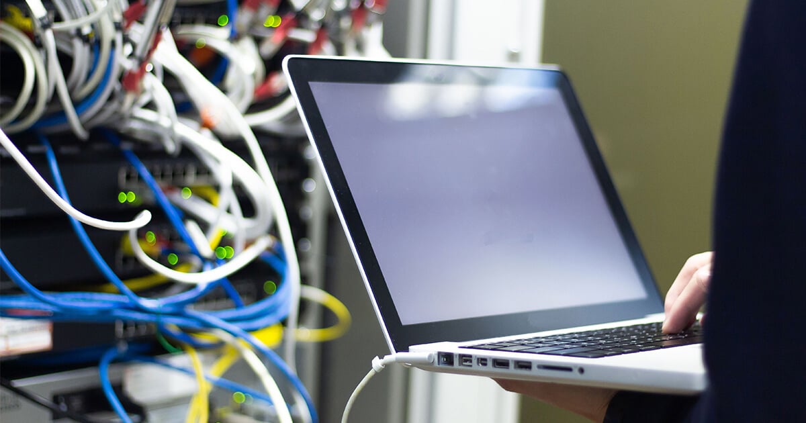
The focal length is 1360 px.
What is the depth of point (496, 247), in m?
1.161
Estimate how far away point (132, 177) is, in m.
1.283
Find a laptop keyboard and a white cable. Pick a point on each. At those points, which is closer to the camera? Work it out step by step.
Laptop keyboard: pixel (600, 342), depth ≈ 106.6 cm
White cable: pixel (259, 161), depth ≈ 128.7 cm
Depths: 106.6 < 128.7
Closer: laptop keyboard
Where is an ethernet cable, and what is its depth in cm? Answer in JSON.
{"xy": [331, 307], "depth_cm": 153.0}
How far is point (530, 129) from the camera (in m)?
1.237
